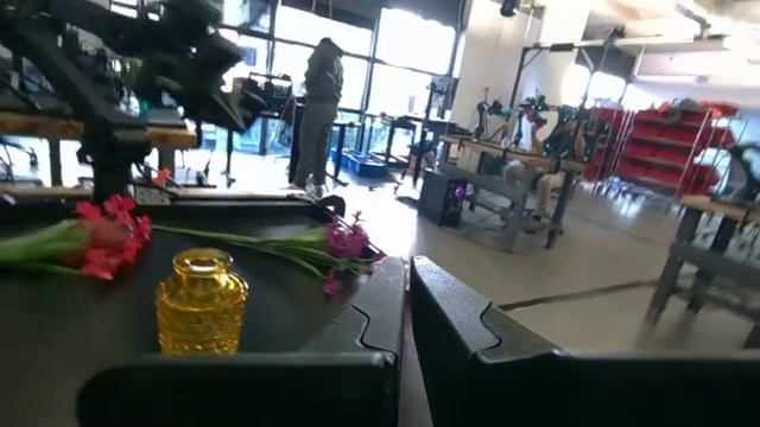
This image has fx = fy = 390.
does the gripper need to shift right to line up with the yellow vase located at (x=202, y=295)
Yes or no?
No.

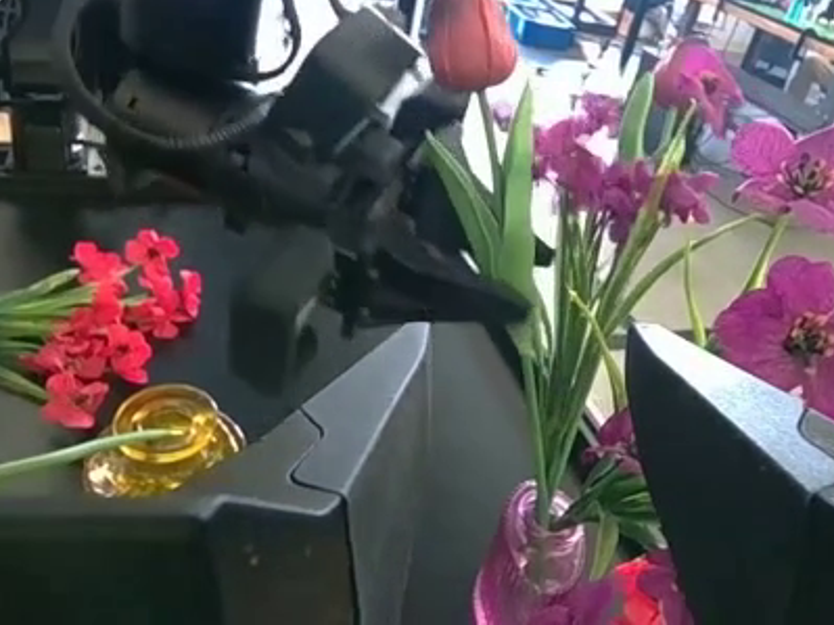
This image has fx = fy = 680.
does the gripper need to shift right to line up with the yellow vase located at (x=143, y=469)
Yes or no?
No.

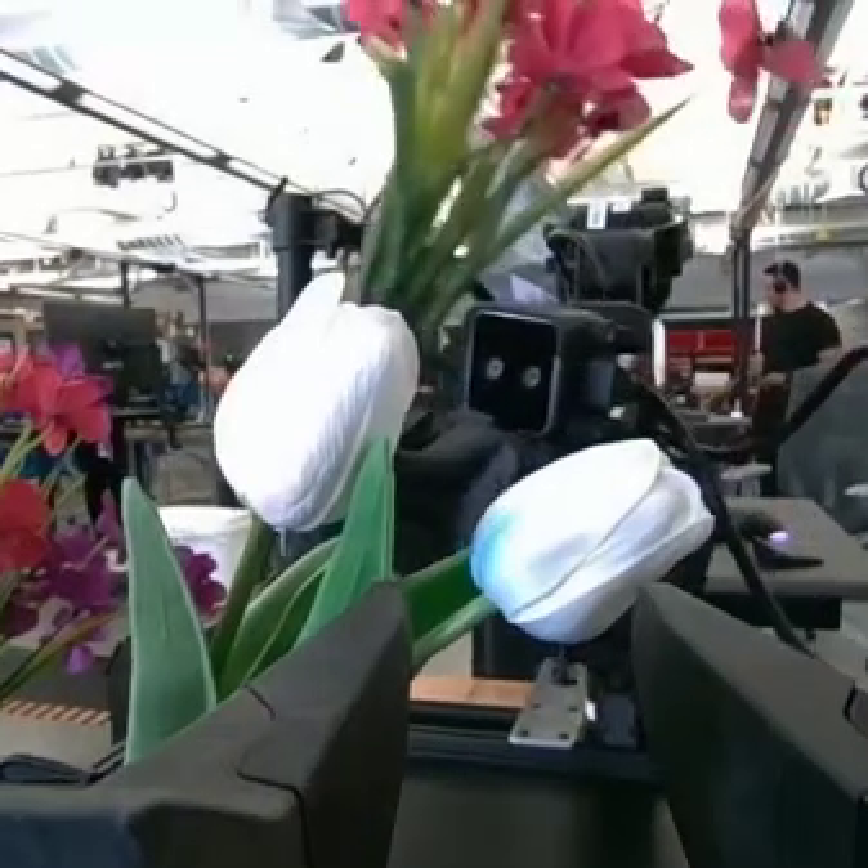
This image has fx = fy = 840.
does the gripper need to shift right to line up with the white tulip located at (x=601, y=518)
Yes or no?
Yes.

